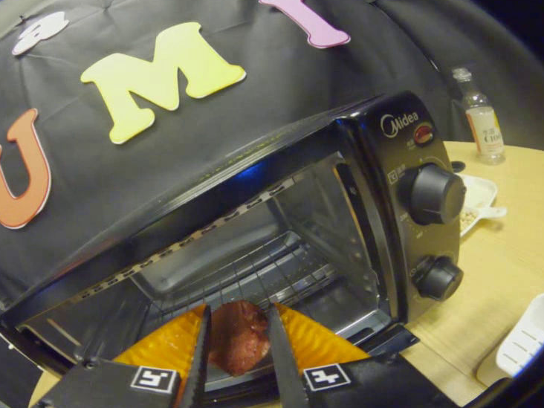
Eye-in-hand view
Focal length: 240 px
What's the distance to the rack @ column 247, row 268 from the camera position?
28.3cm
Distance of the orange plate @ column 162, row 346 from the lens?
8.3cm
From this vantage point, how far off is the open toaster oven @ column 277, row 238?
31.4cm
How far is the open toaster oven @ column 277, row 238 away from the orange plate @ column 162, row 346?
23.9cm
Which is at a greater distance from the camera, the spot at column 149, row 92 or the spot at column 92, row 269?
the spot at column 149, row 92
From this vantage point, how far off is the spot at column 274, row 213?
31.5cm
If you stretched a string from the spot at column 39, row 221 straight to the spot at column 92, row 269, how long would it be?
55.9cm
